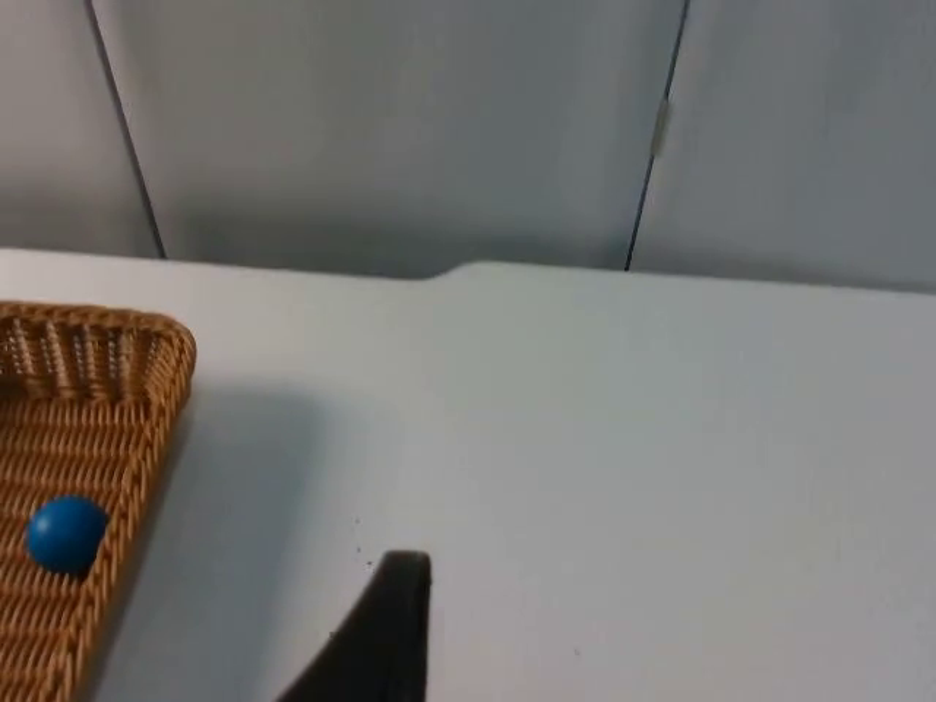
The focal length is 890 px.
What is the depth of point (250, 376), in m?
0.636
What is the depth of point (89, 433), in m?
0.582
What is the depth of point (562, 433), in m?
0.609
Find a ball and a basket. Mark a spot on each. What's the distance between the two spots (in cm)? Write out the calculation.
Ball: pixel (66, 531), depth ≈ 49.2 cm
Basket: pixel (101, 395), depth ≈ 60.0 cm
Difference across the image ≈ 7.6 cm
Depth difference = 60.0 - 49.2 = 10.8 cm
Total distance = √(difference across the image² + depth difference²) = √(7.6² + 10.8²) = 13.2 cm
